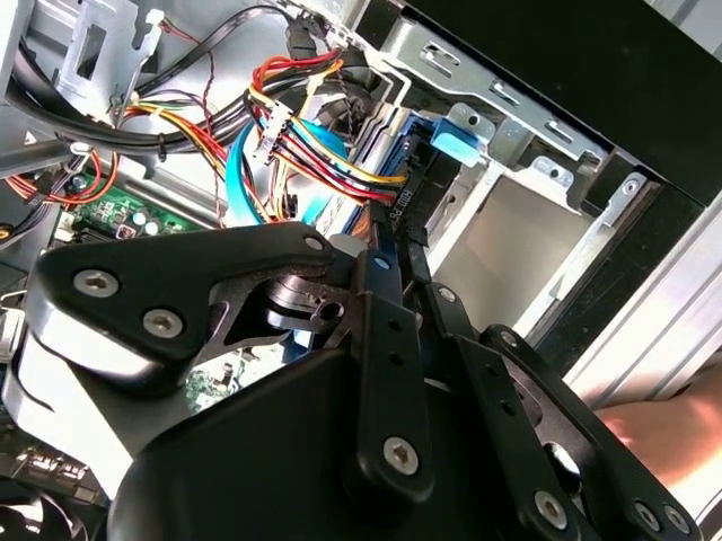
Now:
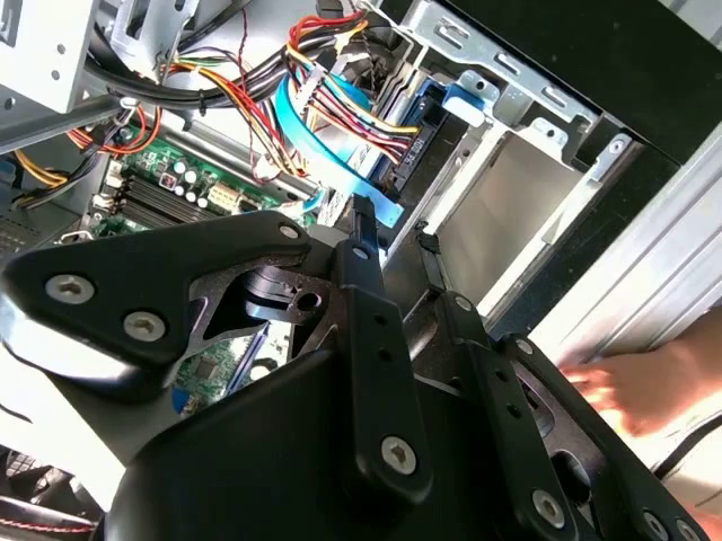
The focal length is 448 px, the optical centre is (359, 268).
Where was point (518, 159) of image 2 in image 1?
[512, 208]
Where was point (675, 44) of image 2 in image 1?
[692, 72]
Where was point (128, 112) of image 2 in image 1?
[81, 158]
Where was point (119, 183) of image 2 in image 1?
[69, 236]
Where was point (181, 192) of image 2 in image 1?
hidden
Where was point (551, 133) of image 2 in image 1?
[554, 173]
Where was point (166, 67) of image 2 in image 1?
[121, 109]
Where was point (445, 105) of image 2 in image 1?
[433, 142]
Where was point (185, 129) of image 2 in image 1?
[147, 177]
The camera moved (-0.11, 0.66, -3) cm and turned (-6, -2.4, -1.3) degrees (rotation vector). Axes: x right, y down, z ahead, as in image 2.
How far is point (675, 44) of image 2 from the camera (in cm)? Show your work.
Match in image 1: (692, 72)
Lens distortion: small
Without the rotation = (692, 72) rotated by (6, 2.4, 1.3) degrees = (747, 14)
Disparity in x = 747 - 675 = 72 px
Pixels from centre = 747 - 359 = 388 px
Depth = (focal length * move right - pixels from centre * move ahead) / disparity = (448 * (-0.11) - 388 * (-3)) / 72 = (-49.28 - (-1164)) / 72 = 1114.72 / 72 = 15.5 cm
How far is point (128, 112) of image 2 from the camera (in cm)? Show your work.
Match in image 1: (81, 158)
Lens distortion: small
Without the rotation = (81, 158) rotated by (6, 2.4, 1.3) degrees = (101, 104)
Disparity in x = 101 - 128 = -27 px
Pixels from centre = 101 - 359 = -258 px
Depth = (focal length * move right - pixels from centre * move ahead) / disparity = (448 * (-0.11) - (-258) * (-3)) / (-27) = (-49.28 - 774) / (-27) = -823.28 / (-27) = 30.5 cm
